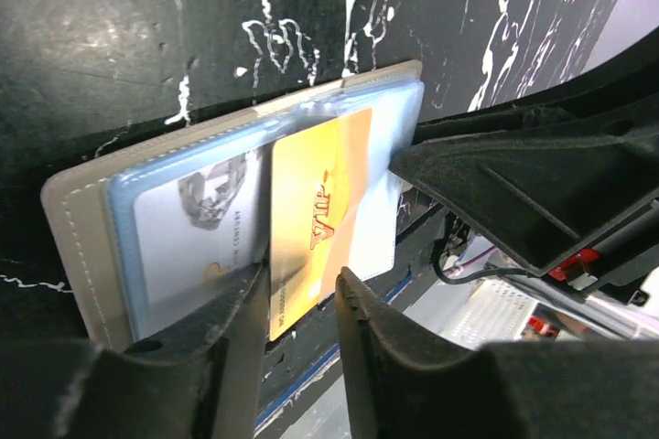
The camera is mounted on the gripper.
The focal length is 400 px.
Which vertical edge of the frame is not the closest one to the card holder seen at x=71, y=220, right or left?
Right.

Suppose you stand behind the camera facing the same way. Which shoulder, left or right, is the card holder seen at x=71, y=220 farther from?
Right.

